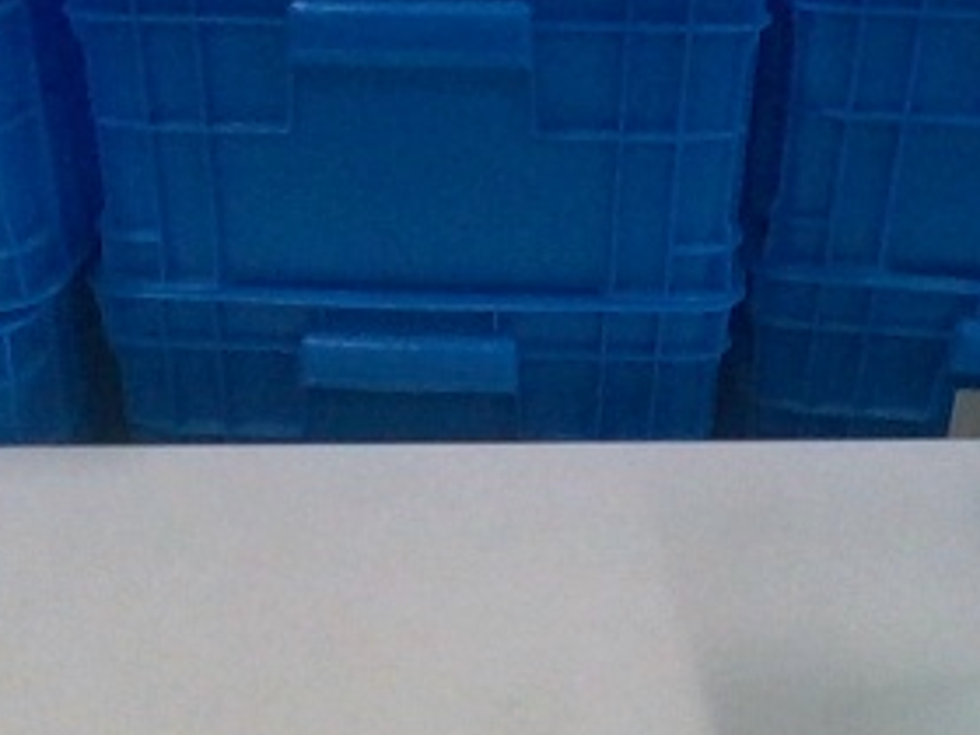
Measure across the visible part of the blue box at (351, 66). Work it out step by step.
Actual span: about 29.0 cm
Edges: (89, 66), (750, 66)
Apparent span = 750 - 89 = 661 px
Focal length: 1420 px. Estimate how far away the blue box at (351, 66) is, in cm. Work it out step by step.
Depth = focal length * actual span / apparent span = 1420 * 29.0 / 661 = 62.3 cm
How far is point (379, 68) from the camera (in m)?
0.615
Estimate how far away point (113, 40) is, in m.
0.614
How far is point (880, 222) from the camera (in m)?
0.689
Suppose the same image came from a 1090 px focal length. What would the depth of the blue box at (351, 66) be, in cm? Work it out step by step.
Depth = focal length * actual span / apparent span = 1090 * 29.0 / 661 = 47.8 cm
